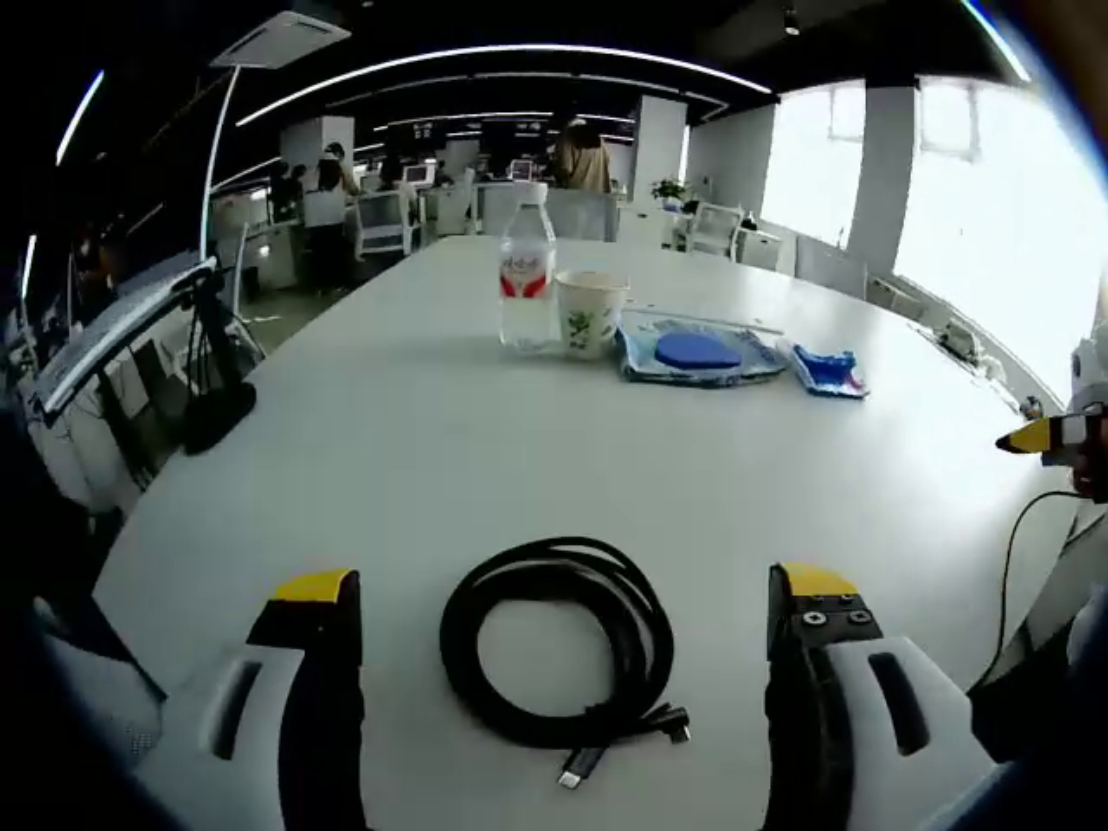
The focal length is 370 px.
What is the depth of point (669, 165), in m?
4.45
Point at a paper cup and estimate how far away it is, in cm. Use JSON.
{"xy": [591, 295], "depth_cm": 33.0}
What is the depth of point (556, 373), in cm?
35.0
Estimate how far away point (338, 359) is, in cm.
35.2
